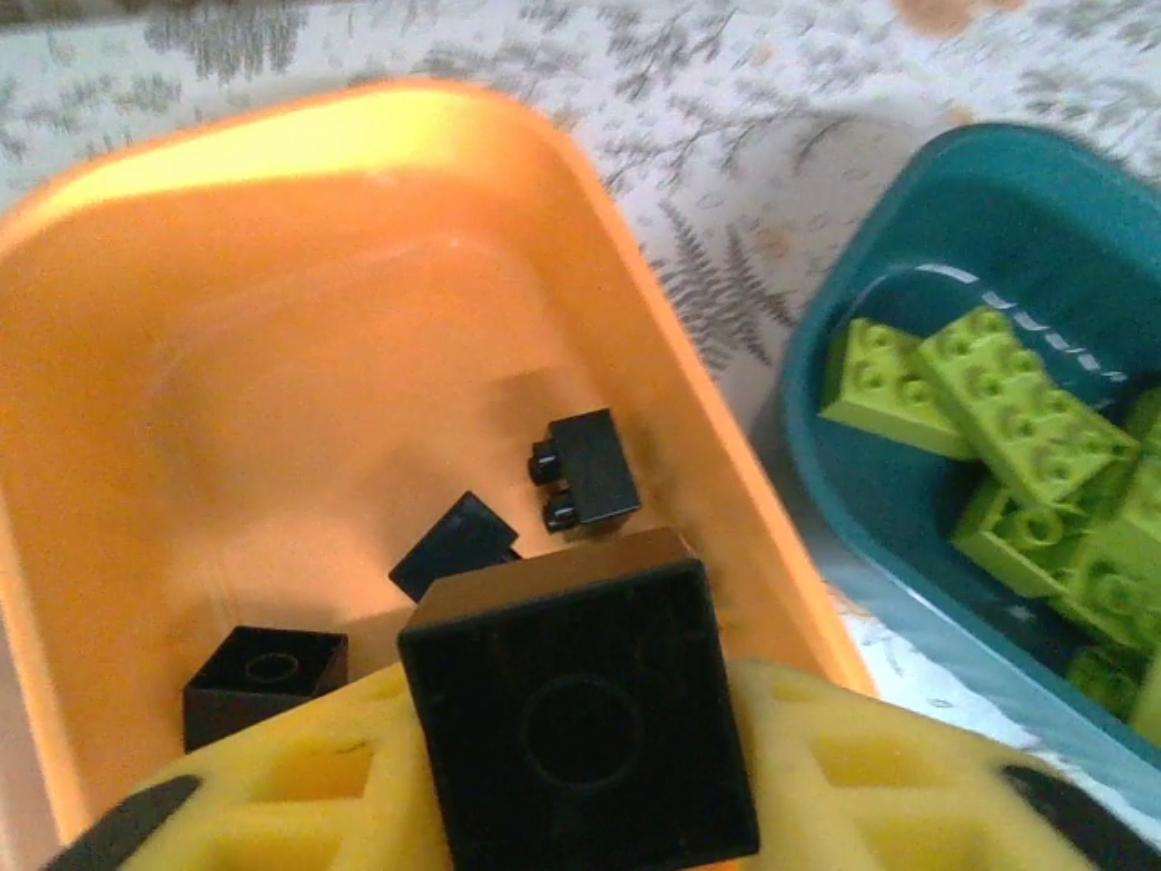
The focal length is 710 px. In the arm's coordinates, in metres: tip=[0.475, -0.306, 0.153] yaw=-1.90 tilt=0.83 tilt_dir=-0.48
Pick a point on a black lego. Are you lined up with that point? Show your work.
Black lego: pixel (577, 717)
Where the gripper would land, going straight down: (600, 695)
Offset right in the picture ≈ -0.007 m
Offset up in the picture ≈ -0.002 m
Picture right, in the arm's axes = (cos(yaw), sin(yaw)) = (cos(-1.90), sin(-1.90)) = (-0.323, -0.946)
Picture up, in the arm's axes = (-sin(yaw), cos(yaw)) = (0.946, -0.323)
Move = offset right × picture right + offset up × picture up = -0.007 × (-0.323, -0.946) + (-0.002) × (0.946, -0.323) = (0.000, 0.007) m
Goal = tip + move = (0.475, -0.306) + (0.000, 0.007) = (0.475, -0.299) m
Length of the move = √(0.000² + 0.007²) = 0.007 m
Lined up (within 0.02 m)? 0.007 < 0.02, so yes
